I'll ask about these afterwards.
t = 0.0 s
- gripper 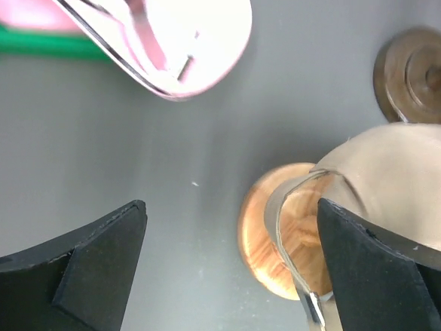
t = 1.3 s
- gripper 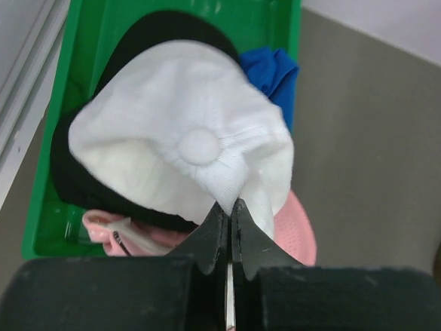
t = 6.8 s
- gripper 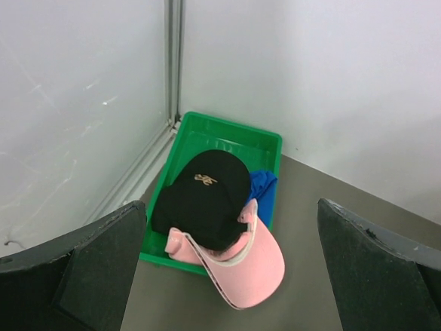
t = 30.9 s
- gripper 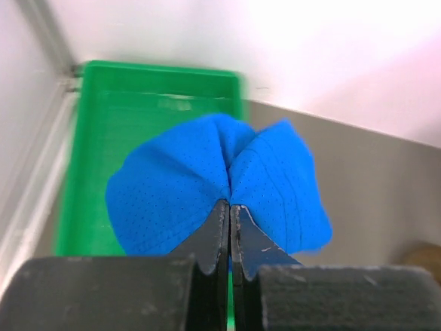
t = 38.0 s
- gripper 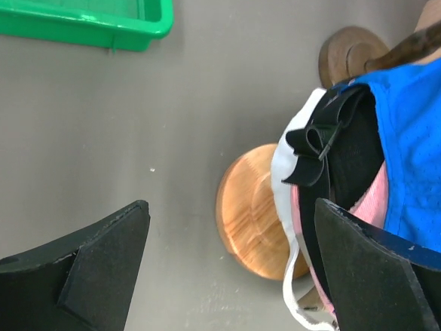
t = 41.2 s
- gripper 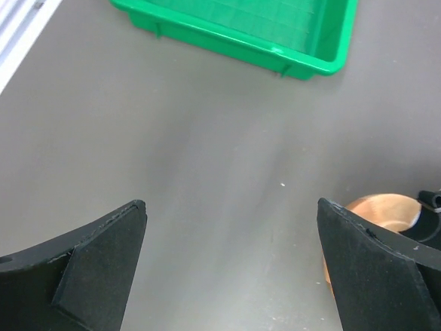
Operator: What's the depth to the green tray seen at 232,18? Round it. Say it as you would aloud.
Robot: Thirty-six centimetres.
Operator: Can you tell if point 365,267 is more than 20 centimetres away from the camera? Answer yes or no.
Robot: No.
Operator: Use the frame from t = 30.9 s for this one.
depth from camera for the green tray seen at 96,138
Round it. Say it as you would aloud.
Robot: Forty-seven centimetres.
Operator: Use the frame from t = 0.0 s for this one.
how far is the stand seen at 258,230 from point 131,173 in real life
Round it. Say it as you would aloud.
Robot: Fifteen centimetres.
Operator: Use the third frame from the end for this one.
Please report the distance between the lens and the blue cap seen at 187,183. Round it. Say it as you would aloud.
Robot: Fifteen centimetres.
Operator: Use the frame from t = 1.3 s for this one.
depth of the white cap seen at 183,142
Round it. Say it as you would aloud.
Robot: Thirteen centimetres.
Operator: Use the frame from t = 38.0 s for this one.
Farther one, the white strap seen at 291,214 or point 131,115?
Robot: Point 131,115.
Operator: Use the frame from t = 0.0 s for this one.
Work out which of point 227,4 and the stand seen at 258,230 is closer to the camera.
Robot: Point 227,4.
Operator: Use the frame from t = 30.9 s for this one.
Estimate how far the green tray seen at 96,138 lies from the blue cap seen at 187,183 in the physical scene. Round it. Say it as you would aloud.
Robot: Thirty-eight centimetres.
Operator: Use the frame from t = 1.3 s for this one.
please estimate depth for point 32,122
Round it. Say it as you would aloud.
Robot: Thirty-six centimetres.
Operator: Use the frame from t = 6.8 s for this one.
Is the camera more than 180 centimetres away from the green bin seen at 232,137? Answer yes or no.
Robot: No.
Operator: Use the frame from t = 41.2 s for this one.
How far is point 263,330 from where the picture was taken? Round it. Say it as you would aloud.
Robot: Thirty-two centimetres.
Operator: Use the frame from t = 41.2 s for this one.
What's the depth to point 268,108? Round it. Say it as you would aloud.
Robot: Thirty-five centimetres.
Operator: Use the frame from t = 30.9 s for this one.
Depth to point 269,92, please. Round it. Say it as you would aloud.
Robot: Fifty-two centimetres.
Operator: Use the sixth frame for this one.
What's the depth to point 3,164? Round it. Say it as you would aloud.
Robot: Thirty-one centimetres.
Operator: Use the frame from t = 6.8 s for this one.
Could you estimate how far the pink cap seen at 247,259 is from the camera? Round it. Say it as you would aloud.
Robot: Fifty-four centimetres.
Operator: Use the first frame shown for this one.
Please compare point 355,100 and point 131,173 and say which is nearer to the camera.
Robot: Point 131,173.
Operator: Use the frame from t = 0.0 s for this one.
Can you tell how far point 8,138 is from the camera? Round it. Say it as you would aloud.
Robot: Twenty-eight centimetres.
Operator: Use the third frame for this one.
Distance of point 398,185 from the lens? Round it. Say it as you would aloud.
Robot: Sixty-eight centimetres.
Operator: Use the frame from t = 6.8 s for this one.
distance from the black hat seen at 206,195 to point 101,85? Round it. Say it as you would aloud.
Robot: Twenty-seven centimetres.
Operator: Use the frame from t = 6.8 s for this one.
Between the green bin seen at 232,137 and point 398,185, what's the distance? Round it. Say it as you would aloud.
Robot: Forty-two centimetres.
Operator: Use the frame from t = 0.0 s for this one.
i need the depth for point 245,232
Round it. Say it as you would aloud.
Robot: Thirty-two centimetres.
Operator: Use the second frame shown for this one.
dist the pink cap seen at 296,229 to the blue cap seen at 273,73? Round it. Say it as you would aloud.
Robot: Sixteen centimetres.
